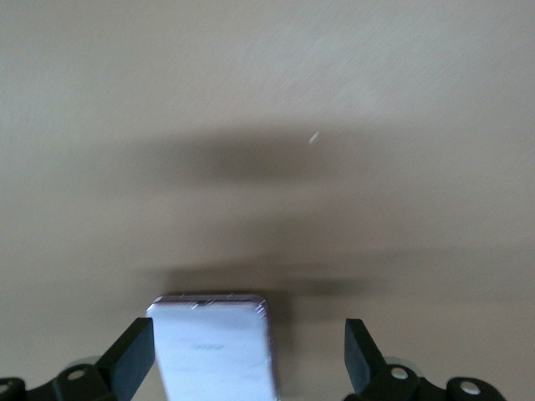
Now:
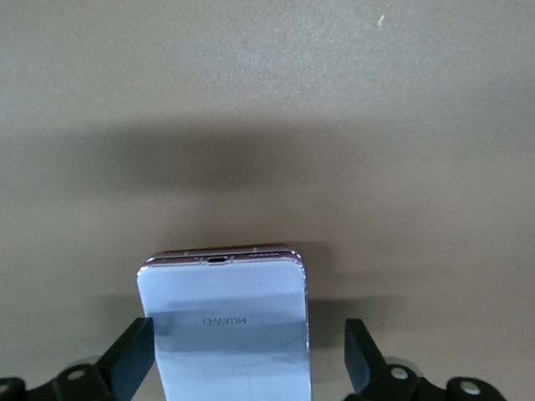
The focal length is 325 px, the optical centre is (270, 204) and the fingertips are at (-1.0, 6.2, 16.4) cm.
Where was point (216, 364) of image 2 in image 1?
[203, 378]
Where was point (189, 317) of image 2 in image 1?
[183, 342]
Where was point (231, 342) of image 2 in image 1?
[213, 362]
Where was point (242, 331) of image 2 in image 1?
[221, 354]
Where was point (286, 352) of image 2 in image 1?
[253, 372]
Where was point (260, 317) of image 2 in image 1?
[233, 346]
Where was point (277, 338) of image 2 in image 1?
[246, 361]
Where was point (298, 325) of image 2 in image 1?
[261, 353]
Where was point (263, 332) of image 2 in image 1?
[236, 357]
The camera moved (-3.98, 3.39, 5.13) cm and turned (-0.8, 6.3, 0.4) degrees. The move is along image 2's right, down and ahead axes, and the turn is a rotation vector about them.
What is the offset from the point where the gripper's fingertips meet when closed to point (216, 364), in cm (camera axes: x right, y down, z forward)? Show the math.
Same point in image 1: (203, 378)
Lens distortion: small
Corrected for the turn = (203, 378) rotated by (0.8, -6.3, -0.4) degrees = (167, 378)
Parallax in x = 167 - 216 = -49 px
Pixels from centre = 167 - 270 = -103 px
Depth = (focal length · move right - pixels from centre · move ahead) / parallax = (325 · (-3.98) - (-103) · 5.13) / (-49) = (-1293.5 - (-528.39)) / (-49) = -765.11 / (-49) = 15.6 cm
Right of the camera = (x - centre x) · depth / focal length = (216 - 270) · 15.6 / 325 = -2.6 cm
Down from the camera = (y - centre y) · depth / focal length = (364 - 204) · 15.6 / 325 = 7.7 cm
Offset = (right, down, depth) - fingertips = (-2.6, 7.7, 15.6) - (-1.0, 6.2, 16.4) = (-1.6, 1.5, -0.8) cm
Would the fingertips close on that exact spot? maybe
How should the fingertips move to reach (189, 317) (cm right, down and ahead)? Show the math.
Same point in image 1: (183, 342)
Lens distortion: small
Corrected for the turn = (183, 342) rotated by (0.8, -6.3, -0.4) degrees = (145, 342)
Parallax in x = 145 - 189 = -44 px
Pixels from centre = 145 - 270 = -125 px
Depth = (focal length · move right - pixels from centre · move ahead) / parallax = (325 · (-3.98) - (-125) · 5.13) / (-44) = (-1293.5 - (-641.25)) / (-44) = -652.25 / (-44) = 14.8 cm
Right of the camera = (x - centre x) · depth / focal length = (189 - 270) · 14.8 / 325 = -3.7 cm
Down from the camera = (y - centre y) · depth / focal length = (317 - 204) · 14.8 / 325 = 5.1 cm
Offset = (right, down, depth) - fingertips = (-3.7, 5.1, 14.8) - (-1.0, 6.2, 16.4) = (-2.7, -1.1, -1.6) cm
Would the fingertips close on that exact spot? maybe
